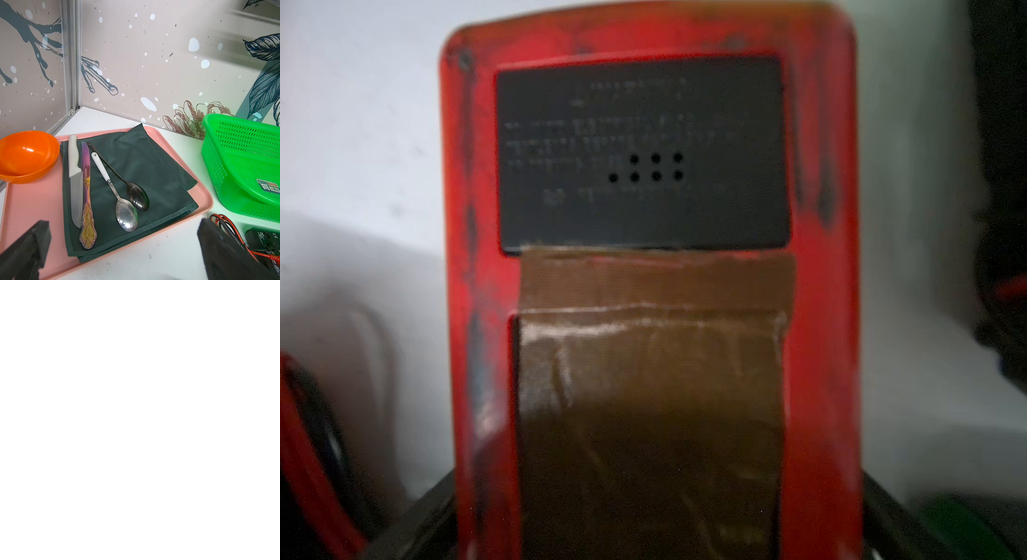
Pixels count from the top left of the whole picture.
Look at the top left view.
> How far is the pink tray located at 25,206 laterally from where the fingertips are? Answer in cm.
left 16.7 cm
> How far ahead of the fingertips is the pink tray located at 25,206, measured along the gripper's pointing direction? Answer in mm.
about 124 mm
